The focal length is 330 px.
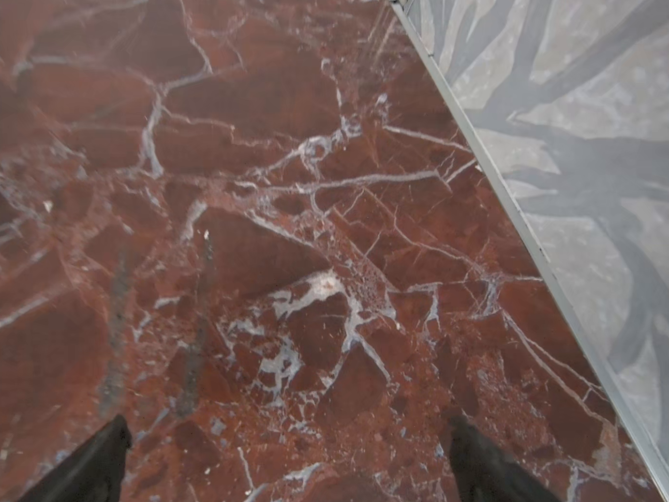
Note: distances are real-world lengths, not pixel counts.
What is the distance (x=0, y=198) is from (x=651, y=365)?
49.6 centimetres

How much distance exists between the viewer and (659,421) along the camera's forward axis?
30.9 cm

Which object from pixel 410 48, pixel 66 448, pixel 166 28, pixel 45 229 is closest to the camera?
pixel 66 448

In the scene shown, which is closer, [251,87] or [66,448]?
[66,448]

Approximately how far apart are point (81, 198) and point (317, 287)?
169 millimetres

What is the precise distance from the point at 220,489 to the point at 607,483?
0.241m

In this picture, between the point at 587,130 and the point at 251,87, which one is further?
the point at 587,130

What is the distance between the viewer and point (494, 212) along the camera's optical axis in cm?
30.2

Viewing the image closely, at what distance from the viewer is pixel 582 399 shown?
255 mm

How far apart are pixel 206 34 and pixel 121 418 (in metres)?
0.298

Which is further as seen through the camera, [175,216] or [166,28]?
[166,28]

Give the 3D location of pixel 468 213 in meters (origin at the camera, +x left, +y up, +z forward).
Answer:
(-0.107, 0.029, 0.293)

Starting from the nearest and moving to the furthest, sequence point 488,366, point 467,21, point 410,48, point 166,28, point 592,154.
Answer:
point 488,366
point 166,28
point 592,154
point 410,48
point 467,21

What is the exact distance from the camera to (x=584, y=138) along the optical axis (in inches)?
12.71

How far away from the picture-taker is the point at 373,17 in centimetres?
36.5

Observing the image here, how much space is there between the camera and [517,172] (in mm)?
378

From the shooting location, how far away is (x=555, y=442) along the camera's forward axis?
0.774ft

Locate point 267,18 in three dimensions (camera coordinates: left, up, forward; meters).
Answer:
(0.068, 0.215, 0.317)

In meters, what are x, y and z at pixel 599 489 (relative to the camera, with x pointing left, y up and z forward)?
(-0.162, -0.139, 0.232)

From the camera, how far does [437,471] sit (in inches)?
8.04

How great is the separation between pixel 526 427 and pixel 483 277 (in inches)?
3.77

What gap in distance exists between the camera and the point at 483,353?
0.804 feet

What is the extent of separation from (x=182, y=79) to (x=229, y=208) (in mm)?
122
